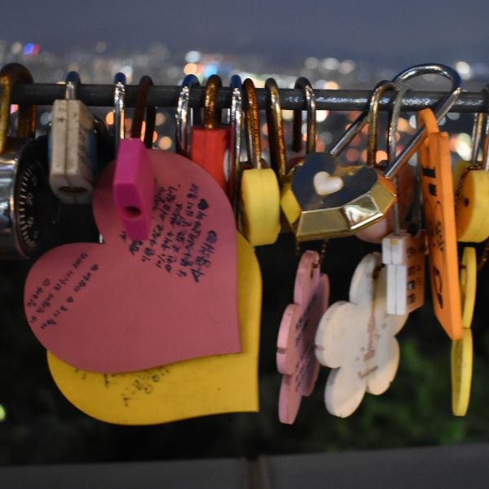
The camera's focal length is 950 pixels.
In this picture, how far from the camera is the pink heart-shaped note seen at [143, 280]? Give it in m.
0.35 m
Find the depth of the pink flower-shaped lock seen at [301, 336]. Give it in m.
0.38 m
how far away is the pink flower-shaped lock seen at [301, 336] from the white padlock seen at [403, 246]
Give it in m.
0.05 m
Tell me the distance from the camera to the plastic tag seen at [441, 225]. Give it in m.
0.34 m
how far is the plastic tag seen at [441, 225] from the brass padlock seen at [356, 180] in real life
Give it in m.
0.04 m
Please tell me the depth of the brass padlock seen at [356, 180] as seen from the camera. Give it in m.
0.34 m
